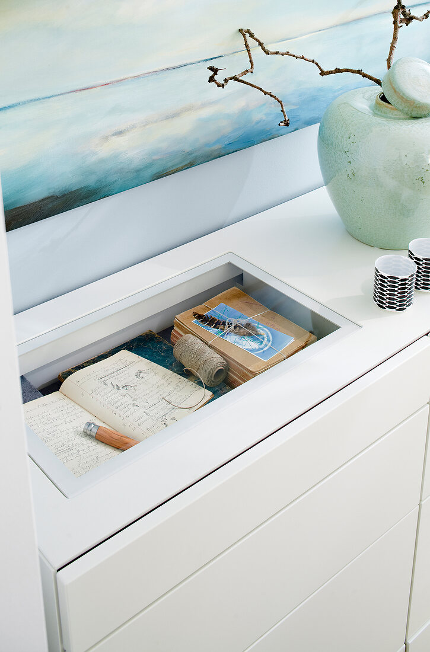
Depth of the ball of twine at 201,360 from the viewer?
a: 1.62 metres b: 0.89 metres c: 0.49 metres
a
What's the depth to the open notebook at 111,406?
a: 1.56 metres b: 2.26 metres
a
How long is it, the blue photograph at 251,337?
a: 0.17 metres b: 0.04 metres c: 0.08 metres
a
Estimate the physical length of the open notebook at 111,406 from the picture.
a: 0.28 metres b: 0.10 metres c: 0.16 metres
a
